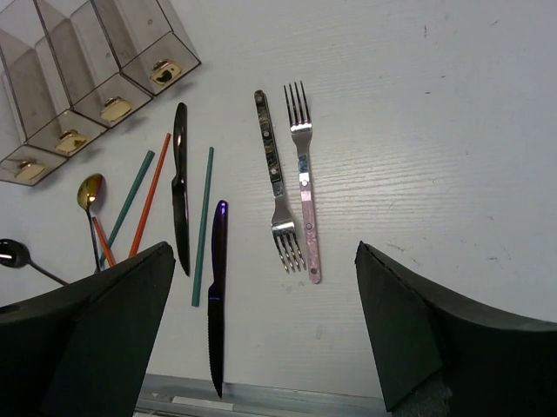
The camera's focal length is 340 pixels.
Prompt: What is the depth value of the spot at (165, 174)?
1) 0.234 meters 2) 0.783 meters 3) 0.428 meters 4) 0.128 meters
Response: 3)

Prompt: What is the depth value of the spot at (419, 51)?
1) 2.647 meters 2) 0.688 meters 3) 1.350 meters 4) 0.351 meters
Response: 4)

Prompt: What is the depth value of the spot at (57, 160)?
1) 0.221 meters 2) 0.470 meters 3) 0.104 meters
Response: 2)

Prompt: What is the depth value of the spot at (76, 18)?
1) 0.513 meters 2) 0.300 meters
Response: 1)

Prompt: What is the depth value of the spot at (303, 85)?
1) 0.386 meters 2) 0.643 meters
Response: 1)

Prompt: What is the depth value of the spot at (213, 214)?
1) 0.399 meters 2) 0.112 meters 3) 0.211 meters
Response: 1)

